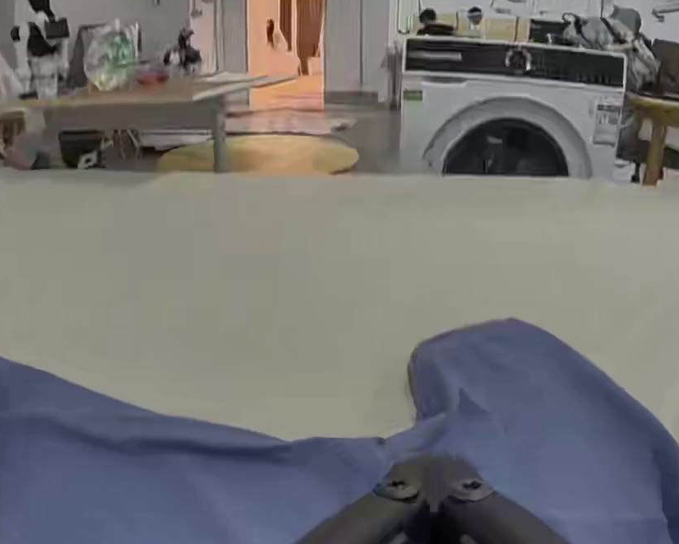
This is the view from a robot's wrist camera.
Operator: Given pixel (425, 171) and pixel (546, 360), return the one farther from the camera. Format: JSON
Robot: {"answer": "pixel (425, 171)"}
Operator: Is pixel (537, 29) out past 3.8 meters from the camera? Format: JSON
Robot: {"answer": true}
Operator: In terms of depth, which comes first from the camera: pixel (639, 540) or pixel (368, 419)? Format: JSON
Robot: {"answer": "pixel (639, 540)"}
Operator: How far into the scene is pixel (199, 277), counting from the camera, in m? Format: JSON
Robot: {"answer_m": 0.53}
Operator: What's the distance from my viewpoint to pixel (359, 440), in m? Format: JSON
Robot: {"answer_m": 0.29}
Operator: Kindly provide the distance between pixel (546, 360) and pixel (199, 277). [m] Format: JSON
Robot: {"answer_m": 0.38}
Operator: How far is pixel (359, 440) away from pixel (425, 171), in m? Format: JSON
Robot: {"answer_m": 1.03}
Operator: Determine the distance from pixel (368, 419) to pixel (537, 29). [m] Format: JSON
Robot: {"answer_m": 7.45}
